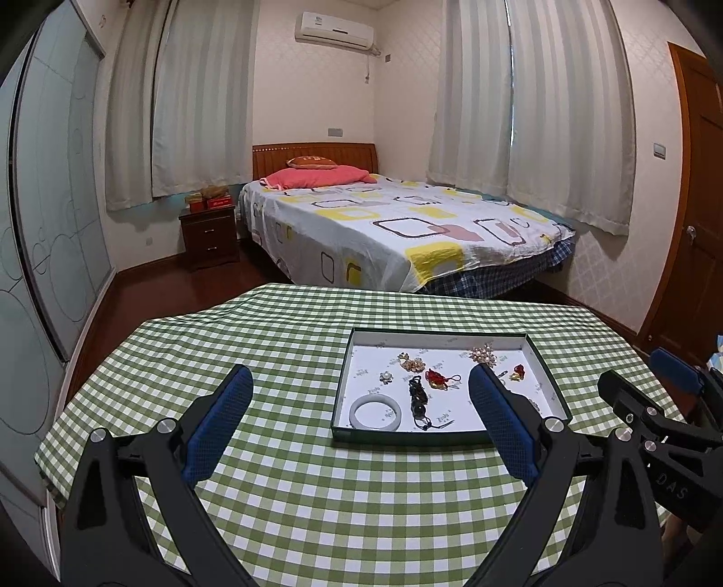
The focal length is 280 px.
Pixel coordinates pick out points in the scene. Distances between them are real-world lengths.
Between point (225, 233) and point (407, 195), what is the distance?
143.6cm

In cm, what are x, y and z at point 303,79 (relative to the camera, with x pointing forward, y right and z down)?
(214.3, -58.6, -211.1)

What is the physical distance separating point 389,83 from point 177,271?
280.9cm

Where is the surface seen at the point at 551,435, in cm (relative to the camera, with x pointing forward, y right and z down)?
(6.1, 5.7, 4.4)

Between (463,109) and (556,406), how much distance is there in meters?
2.136

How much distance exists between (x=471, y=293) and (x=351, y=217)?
0.525 metres

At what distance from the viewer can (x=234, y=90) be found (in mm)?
1745

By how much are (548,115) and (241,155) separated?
240.2 cm

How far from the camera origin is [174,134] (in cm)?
162.5

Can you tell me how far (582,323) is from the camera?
0.567 metres

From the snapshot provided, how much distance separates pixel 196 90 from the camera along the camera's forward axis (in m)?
1.557

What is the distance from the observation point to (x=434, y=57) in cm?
183.0

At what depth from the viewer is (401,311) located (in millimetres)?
636

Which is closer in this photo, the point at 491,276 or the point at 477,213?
the point at 491,276

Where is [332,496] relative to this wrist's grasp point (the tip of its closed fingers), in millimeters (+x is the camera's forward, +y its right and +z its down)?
(116, -32, 193)

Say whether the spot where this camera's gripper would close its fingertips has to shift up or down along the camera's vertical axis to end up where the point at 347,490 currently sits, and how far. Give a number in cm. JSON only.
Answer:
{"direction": "down", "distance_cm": 18.9}

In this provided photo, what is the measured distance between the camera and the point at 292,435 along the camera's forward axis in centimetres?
32.1

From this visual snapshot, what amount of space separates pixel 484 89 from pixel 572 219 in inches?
45.16

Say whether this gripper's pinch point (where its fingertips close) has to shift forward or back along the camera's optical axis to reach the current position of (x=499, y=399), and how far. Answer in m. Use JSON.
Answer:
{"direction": "back", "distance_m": 0.043}

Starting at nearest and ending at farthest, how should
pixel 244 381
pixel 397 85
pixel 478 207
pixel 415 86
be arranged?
pixel 244 381, pixel 478 207, pixel 415 86, pixel 397 85

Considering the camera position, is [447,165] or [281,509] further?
[447,165]

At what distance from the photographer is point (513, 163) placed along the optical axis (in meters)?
1.625

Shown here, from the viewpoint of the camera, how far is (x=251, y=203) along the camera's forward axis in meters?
1.928

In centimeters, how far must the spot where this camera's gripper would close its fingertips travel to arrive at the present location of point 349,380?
30.5

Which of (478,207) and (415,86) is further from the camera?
(415,86)

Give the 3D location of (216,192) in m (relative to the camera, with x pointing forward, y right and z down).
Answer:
(1.954, -1.189, -0.812)

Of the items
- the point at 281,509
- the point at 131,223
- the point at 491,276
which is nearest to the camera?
the point at 281,509
